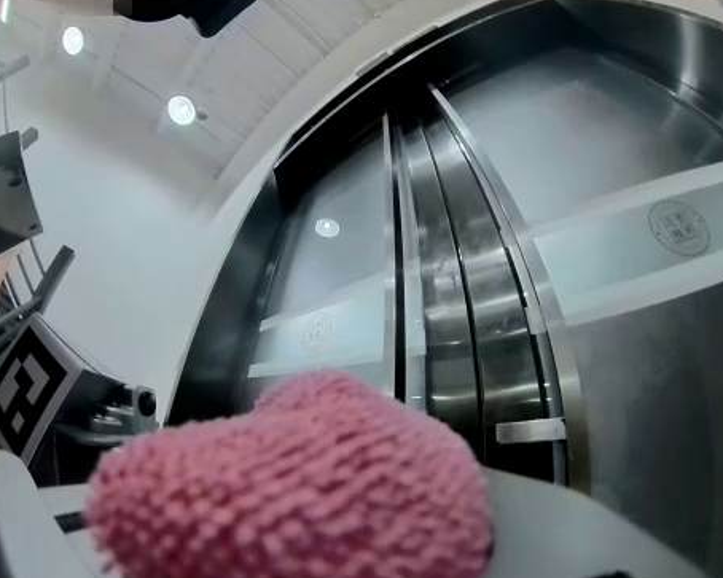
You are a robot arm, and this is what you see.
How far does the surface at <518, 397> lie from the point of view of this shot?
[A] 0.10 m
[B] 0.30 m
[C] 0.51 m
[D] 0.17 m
B
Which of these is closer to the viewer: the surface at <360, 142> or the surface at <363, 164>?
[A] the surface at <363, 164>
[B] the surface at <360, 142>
A
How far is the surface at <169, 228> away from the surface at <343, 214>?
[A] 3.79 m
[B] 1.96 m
A
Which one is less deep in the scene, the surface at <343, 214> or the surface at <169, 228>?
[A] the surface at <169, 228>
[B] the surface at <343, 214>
B
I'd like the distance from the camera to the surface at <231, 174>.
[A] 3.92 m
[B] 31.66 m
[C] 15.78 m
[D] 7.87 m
A
